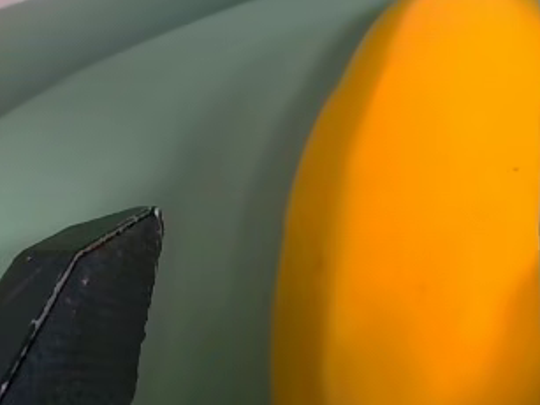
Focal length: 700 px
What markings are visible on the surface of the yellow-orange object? It has a few tiny dark specks on an otherwise smooth surface.
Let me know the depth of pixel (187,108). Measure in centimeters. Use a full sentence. From where the picture was taken, pixel (187,108) is about 13.6 centimeters away.
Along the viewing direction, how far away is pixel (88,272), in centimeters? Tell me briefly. The camera sees pixel (88,272) at a depth of 7.9 centimeters.
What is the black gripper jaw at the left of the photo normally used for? It is normally used for gripping and picking up objects.
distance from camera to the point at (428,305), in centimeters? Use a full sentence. The distance between the lens and the point at (428,305) is 8.9 centimeters.
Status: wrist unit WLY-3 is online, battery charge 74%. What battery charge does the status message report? 74%
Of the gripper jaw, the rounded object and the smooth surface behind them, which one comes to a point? Jaw
